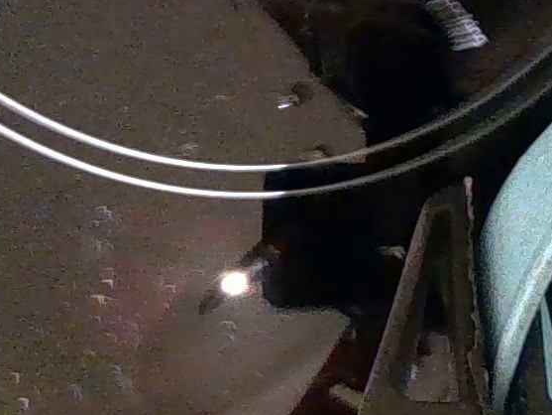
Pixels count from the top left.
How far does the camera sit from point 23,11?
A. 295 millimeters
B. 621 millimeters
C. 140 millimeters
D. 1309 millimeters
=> C.
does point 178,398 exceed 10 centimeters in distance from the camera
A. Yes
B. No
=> A.
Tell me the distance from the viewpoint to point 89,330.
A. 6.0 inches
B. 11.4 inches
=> A.
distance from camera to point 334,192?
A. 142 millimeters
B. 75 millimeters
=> A.
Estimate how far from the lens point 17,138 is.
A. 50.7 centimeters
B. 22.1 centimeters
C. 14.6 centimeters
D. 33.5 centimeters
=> C.
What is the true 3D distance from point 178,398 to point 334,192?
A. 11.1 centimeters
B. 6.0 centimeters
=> B.
